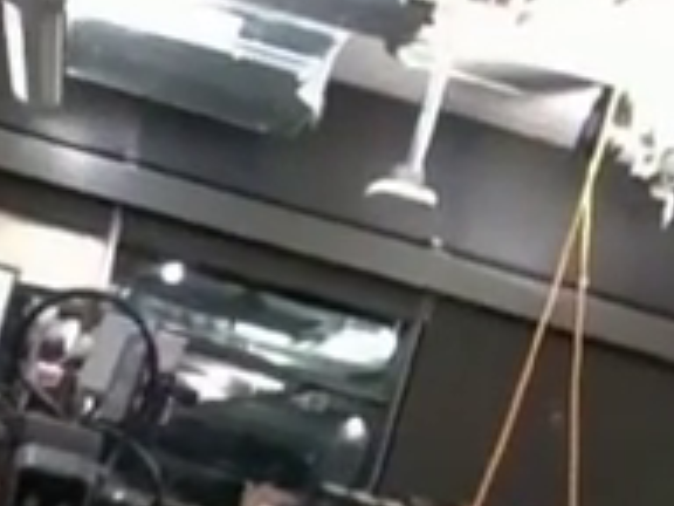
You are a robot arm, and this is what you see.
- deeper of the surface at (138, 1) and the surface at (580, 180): surface at (580, 180)
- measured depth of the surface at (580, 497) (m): 4.98
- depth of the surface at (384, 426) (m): 4.91
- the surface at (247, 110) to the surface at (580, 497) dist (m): 2.08
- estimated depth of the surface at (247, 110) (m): 4.78
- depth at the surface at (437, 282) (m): 5.02
